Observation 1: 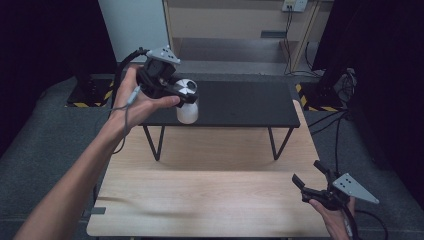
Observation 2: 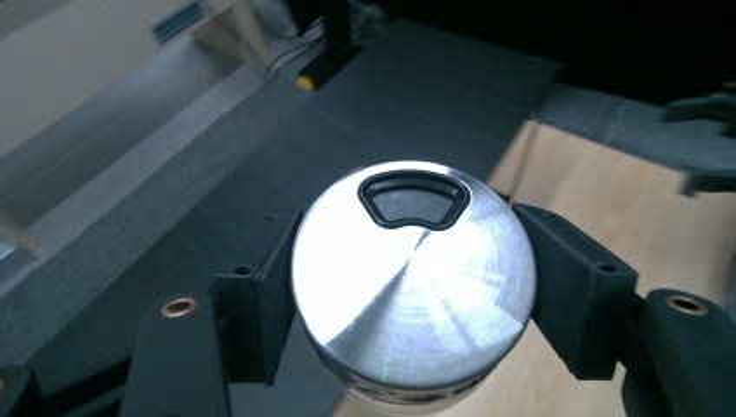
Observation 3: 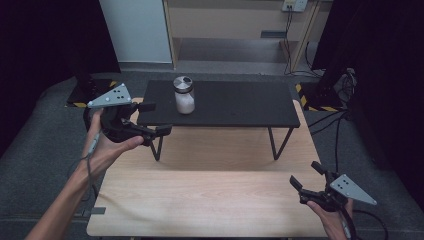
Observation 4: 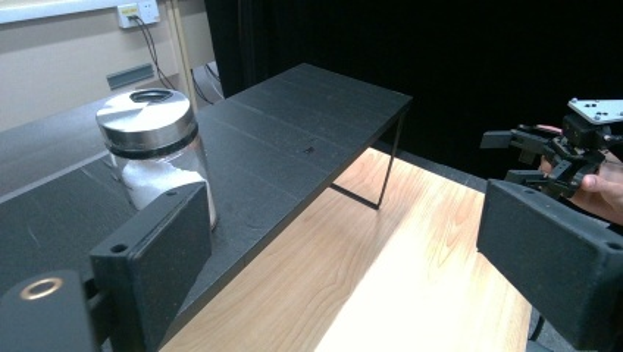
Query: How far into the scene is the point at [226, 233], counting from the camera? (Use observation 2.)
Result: 40.9 centimetres
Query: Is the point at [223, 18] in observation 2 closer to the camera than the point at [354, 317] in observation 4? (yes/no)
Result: No
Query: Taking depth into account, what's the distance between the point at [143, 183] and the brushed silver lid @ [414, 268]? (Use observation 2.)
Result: 211.2 centimetres
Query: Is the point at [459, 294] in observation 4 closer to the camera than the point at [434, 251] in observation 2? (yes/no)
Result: No
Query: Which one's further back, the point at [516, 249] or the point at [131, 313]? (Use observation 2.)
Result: The point at [131, 313]
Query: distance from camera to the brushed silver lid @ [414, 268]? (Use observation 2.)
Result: 8.2 centimetres
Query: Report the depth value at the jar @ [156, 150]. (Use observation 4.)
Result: 21.1 centimetres
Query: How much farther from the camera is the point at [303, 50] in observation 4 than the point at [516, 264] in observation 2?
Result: 156.2 centimetres
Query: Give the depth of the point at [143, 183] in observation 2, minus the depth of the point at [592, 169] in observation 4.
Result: 146.7 centimetres
